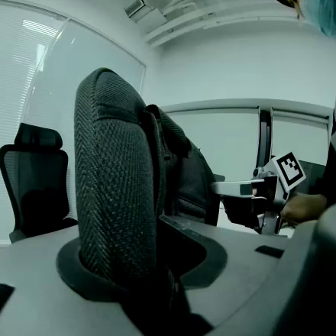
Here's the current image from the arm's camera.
Q1. Which has the lower depth value, the spot at 238,165 or the chair at 36,189? Answer in a sentence.
A1. Of the spot at 238,165 and the chair at 36,189, the lower depth value goes to the chair at 36,189.

Q2. Which would the camera see as farther away: the spot at 226,90 or the spot at 65,89? Answer in a sentence.
A2. Between the spot at 226,90 and the spot at 65,89, the more distant from the lens is the spot at 226,90.

Q3. Give me the depth of the spot at 112,61. Answer in a sentence.
A3. The spot at 112,61 appears at a camera distance of 94.2 centimeters.

